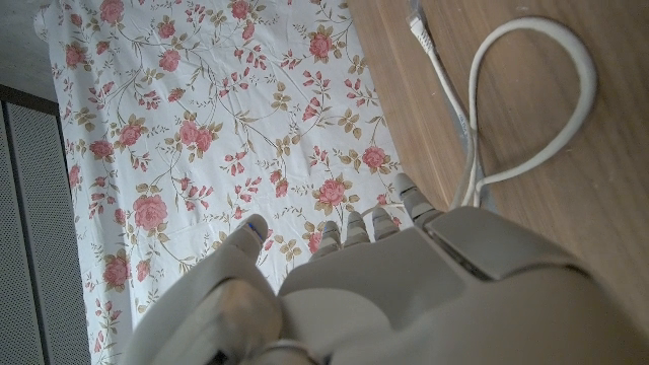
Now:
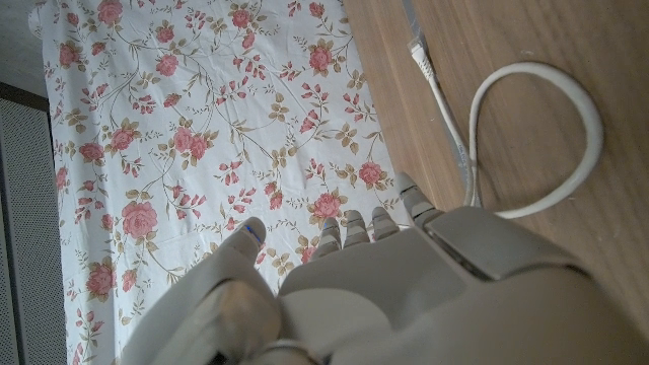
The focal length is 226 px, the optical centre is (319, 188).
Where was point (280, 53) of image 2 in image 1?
[280, 42]
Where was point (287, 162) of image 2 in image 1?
[291, 150]
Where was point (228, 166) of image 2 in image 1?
[234, 157]
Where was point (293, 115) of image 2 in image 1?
[295, 103]
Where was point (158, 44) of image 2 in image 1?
[160, 40]
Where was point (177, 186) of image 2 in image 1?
[185, 178]
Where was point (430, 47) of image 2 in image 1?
[428, 19]
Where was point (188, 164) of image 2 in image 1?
[194, 157]
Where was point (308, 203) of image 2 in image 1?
[313, 189]
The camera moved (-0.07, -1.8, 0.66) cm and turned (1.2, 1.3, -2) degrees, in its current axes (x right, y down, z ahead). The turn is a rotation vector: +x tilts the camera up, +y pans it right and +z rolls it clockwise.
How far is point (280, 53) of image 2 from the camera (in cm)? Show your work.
Match in image 1: (280, 42)
Lens distortion: small, but non-square pixels can throw off triangulation
Depth: about 57.1 cm
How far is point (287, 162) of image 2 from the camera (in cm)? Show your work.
Match in image 1: (291, 150)
Lens distortion: small
With the camera's turn undone = (291, 150) rotated by (-1.2, -1.3, 2) degrees = (287, 154)
Parallax in y = 154 - 162 = -8 px, too small to triangulate
Depth: about 52.9 cm
